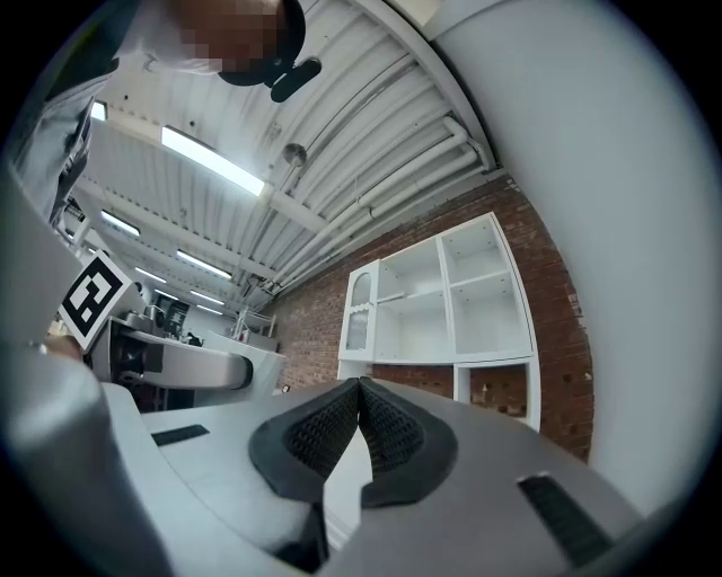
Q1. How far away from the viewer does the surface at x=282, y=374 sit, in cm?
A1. 219

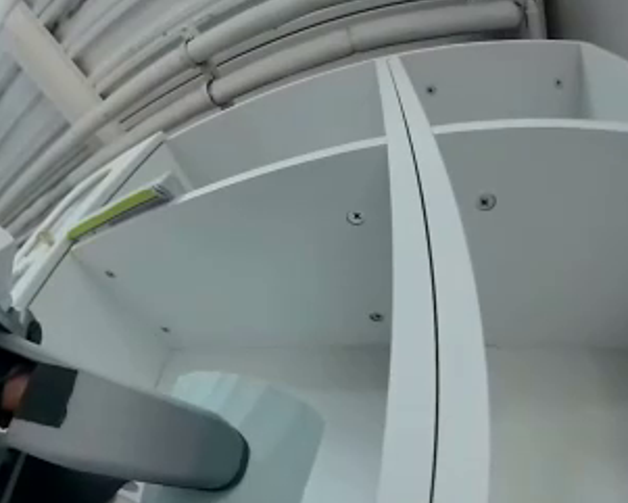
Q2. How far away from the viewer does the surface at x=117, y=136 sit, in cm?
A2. 128

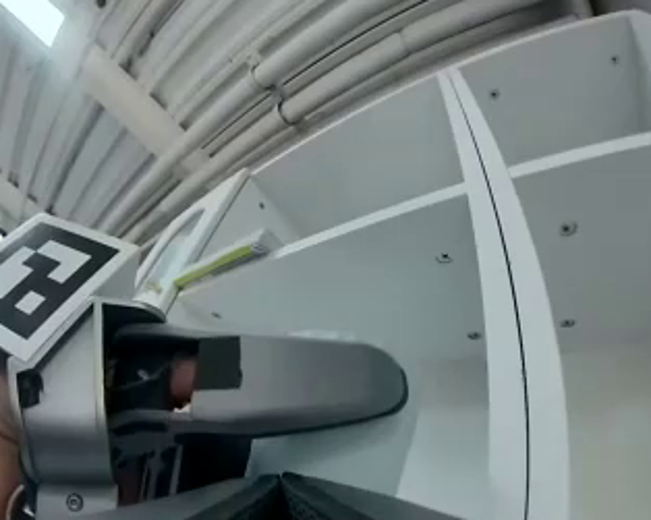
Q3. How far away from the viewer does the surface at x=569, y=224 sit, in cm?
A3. 21

